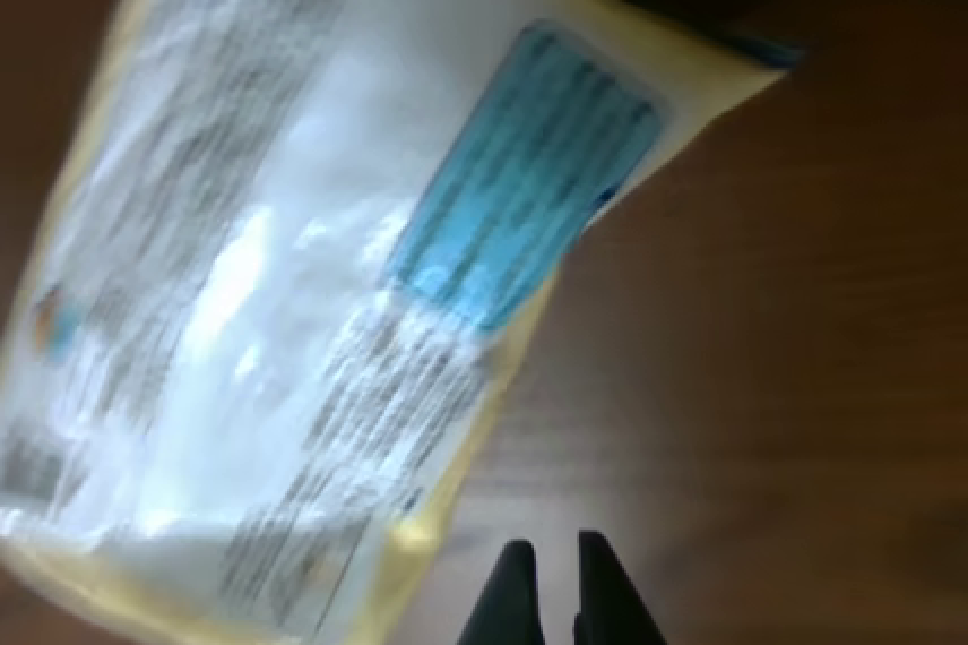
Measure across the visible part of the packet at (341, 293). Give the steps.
Physical size ≈ 12.7 cm
Edges: (76, 142), (504, 386)
Apparent size = √((504 − 76)² + (386 − 142)²) = 493 px
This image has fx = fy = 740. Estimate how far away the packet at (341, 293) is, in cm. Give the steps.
Depth = focal length × physical size / apparent size = 740 × 12.7 / 493 = 19.1 cm
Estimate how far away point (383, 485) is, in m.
0.210
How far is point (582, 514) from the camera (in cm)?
22.3
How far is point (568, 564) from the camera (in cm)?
8.4
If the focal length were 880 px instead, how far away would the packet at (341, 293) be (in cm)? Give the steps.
Depth = focal length × physical size / apparent size = 880 × 12.7 / 493 = 22.7 cm
